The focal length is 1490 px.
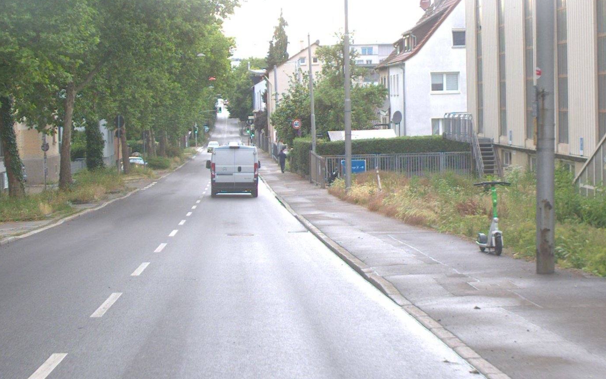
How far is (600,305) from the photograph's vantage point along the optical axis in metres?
15.6

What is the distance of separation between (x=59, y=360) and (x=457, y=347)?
344 centimetres

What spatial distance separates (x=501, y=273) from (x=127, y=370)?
9176mm

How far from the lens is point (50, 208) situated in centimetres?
4204

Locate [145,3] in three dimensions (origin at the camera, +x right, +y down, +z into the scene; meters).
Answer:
(-6.16, -7.24, 58.39)

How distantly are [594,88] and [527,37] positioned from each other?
11841mm

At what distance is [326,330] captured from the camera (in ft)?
46.8

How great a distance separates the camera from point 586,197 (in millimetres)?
31532

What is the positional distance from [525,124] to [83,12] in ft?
83.7

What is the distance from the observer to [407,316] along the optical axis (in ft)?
50.6

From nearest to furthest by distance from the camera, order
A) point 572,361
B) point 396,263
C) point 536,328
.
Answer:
point 572,361
point 536,328
point 396,263

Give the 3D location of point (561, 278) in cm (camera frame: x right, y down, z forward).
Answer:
(320, 110, 1857)

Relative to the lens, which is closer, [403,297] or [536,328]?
[536,328]

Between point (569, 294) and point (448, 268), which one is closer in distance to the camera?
point (569, 294)

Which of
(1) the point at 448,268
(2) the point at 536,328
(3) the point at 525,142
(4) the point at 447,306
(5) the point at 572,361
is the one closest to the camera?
(5) the point at 572,361

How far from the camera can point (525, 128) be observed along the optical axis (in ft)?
202

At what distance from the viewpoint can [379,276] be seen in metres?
20.5

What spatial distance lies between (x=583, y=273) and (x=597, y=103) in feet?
102

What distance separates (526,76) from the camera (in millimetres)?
61228

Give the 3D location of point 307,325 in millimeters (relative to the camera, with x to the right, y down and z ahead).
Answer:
(39, 1322, 14676)

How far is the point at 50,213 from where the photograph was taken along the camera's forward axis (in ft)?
137

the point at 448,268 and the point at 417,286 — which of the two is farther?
the point at 448,268

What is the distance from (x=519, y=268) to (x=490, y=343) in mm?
7368
